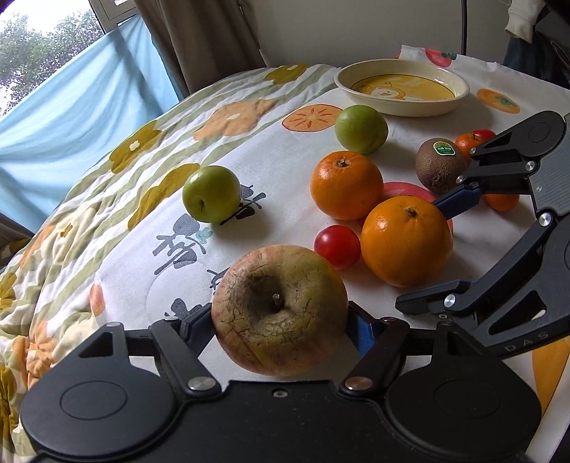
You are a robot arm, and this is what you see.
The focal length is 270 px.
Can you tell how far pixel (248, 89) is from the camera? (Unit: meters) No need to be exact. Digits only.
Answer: 0.95
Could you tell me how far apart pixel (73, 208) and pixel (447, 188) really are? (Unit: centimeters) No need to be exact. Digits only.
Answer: 114
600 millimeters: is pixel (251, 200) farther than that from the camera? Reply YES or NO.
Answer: NO
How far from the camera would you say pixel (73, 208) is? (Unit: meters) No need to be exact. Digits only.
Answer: 0.80
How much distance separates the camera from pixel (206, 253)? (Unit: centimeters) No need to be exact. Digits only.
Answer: 23
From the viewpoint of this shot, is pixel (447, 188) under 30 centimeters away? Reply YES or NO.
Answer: YES
